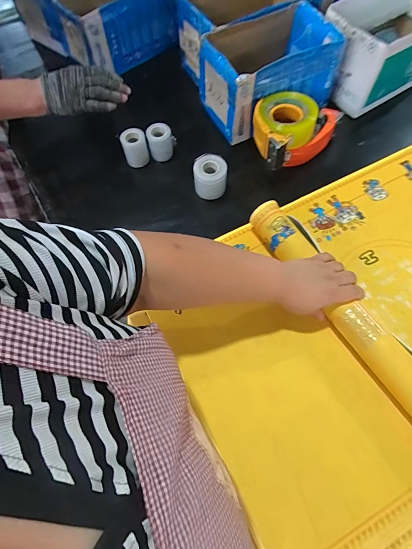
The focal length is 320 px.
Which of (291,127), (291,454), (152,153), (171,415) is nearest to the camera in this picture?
(171,415)

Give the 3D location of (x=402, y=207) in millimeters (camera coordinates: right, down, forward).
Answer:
(389, -132, 623)

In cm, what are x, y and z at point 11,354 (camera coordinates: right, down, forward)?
(-11.9, 4.9, 19.2)

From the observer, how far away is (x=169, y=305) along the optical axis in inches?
16.36

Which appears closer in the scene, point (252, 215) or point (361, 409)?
point (361, 409)

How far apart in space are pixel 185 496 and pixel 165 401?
71 millimetres

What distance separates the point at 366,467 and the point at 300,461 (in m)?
0.091

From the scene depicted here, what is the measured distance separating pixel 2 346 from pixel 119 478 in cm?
11.5

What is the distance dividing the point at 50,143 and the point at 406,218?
824mm

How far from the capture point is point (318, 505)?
1.421 feet

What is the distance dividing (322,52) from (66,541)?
83.2 centimetres

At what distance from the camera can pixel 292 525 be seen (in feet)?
1.387

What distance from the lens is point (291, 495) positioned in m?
0.440

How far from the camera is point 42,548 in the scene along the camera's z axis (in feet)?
0.531

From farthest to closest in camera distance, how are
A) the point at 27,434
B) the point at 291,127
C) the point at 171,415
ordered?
the point at 291,127 > the point at 171,415 > the point at 27,434

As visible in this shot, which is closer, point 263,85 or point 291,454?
point 291,454

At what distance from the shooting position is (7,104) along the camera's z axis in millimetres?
577

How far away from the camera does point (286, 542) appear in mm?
412

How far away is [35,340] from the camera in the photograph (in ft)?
0.675

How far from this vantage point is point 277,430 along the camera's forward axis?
1.562ft

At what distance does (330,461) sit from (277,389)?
12.0 cm

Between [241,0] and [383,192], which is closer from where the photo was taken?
[383,192]

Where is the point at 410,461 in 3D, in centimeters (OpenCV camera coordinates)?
(28.7, 26.3, 44.4)
